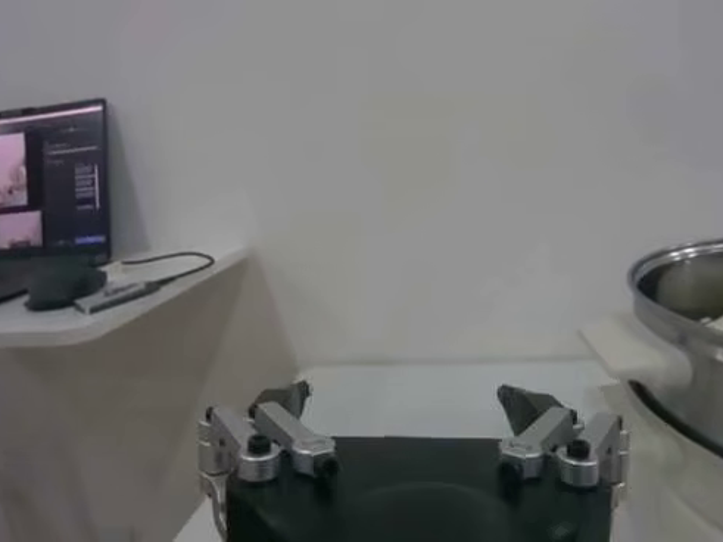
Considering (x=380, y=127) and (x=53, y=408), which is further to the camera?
(x=53, y=408)

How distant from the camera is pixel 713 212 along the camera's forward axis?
23.90 inches

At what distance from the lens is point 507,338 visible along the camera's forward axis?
0.712 m

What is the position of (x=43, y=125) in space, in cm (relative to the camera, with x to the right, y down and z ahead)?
(-52.2, -23.8, 81.8)

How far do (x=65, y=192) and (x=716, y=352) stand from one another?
88.9cm

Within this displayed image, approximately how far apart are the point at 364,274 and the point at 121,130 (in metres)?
0.460

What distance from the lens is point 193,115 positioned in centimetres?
76.4

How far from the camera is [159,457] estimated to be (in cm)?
93.7

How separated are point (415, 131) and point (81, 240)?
1.831 ft

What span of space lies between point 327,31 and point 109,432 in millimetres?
828

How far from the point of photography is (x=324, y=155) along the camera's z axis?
2.376ft

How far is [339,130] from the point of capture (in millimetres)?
710

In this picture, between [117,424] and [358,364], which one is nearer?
[358,364]

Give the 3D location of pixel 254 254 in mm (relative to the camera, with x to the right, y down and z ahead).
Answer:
(-172, -27, 789)

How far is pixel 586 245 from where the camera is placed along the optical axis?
65.7 cm

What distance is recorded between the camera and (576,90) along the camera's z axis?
24.40 inches

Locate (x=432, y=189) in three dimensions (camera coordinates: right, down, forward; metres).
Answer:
(0.102, -0.117, 0.695)

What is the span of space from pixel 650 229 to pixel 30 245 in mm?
954

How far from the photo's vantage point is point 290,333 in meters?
0.805

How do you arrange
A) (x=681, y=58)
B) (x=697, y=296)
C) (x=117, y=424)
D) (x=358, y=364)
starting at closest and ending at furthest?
(x=697, y=296) < (x=681, y=58) < (x=358, y=364) < (x=117, y=424)

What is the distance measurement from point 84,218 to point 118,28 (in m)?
0.301

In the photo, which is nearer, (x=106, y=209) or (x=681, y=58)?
(x=681, y=58)

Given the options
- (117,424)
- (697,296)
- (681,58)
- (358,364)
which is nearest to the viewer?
(697,296)
